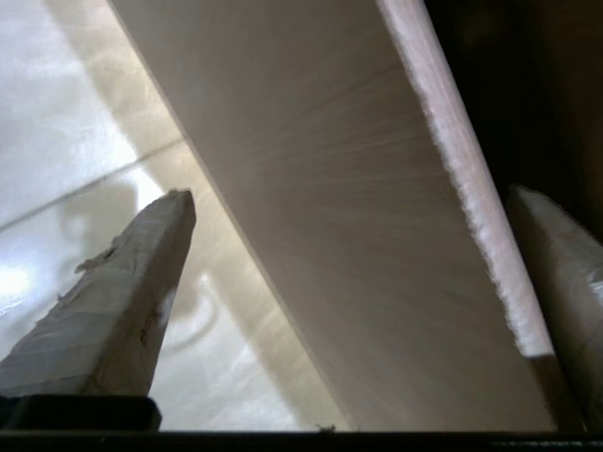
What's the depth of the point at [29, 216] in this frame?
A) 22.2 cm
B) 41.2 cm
B
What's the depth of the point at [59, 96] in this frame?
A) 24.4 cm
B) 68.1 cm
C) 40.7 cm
C
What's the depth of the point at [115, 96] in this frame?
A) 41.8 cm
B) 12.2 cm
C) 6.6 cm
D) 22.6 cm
A
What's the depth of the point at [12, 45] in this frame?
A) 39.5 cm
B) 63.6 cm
A
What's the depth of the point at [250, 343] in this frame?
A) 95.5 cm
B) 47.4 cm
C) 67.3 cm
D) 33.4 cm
B
